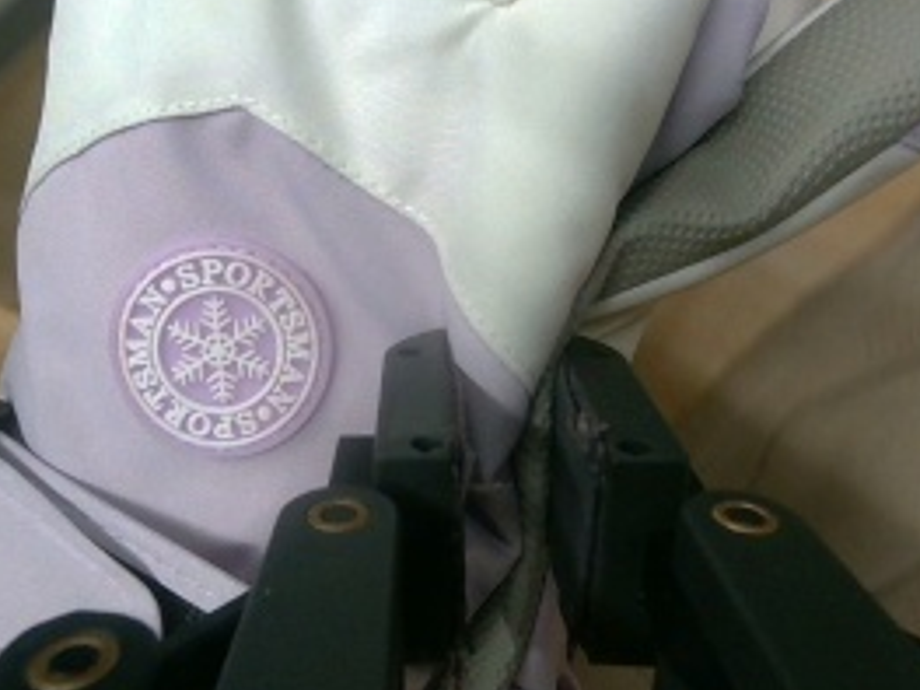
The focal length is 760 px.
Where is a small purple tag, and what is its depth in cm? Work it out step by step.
Position in the image: (225, 355)
Endpoints: (223, 246), (223, 450)
Span in the image = 450 - 246 = 204 px
True span ≈ 3.0 cm
Distance from the camera = focal length × true span / span in the image = 760 × 3.0 / 204 = 11.2 cm
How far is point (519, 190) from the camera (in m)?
0.102
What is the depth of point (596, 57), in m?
0.096
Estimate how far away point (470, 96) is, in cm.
10.6
